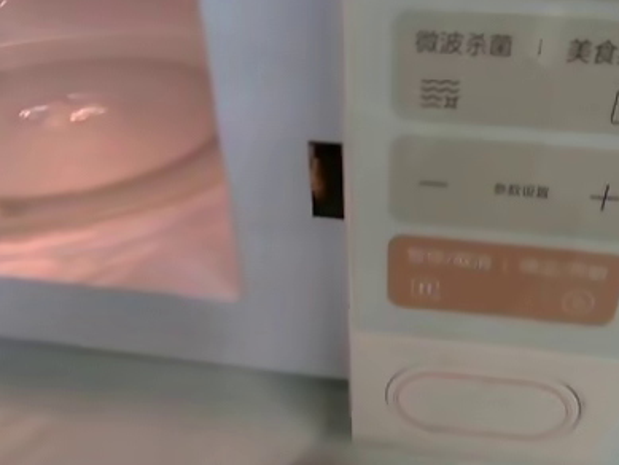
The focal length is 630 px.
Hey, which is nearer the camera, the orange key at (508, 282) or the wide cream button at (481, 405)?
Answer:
orange key
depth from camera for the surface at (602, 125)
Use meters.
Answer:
0.126
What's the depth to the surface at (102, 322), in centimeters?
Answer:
23.9
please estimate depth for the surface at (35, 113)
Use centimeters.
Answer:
33.7
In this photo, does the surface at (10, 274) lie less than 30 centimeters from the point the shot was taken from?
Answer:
yes
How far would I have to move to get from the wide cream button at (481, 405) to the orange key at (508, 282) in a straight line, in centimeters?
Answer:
4.6
